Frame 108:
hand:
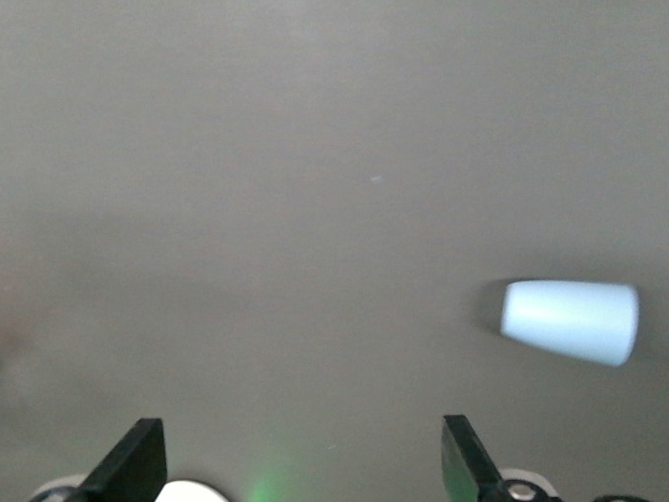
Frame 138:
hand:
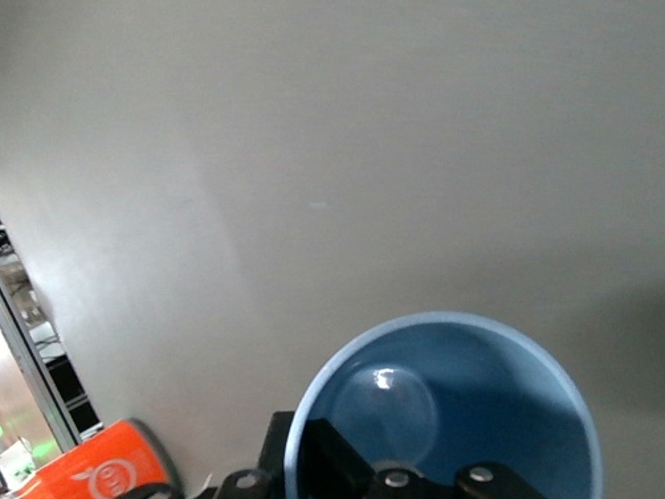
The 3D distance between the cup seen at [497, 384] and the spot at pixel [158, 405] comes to 74 centimetres.
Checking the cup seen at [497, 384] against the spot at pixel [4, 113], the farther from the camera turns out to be the spot at pixel [4, 113].
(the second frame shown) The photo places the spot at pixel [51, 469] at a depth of 81 centimetres.
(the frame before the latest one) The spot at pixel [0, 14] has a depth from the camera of 56 centimetres.
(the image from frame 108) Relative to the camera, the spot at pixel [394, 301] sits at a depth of 54 centimetres.
